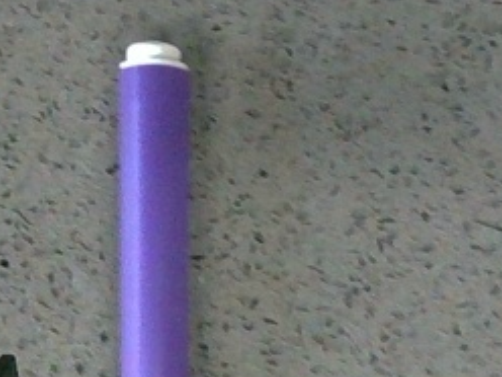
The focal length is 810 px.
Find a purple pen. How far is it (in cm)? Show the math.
Position in the image: (152, 76)
Endpoints: (120, 345), (187, 345)
Size in the image = 187 - 120 = 67 px
Real size ~ 1.5 cm
Distance = focal length * real size / size in the image = 810 * 1.5 / 67 = 18.1 cm
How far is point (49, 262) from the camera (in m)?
0.185
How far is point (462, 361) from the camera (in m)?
0.189
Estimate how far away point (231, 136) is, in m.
0.188
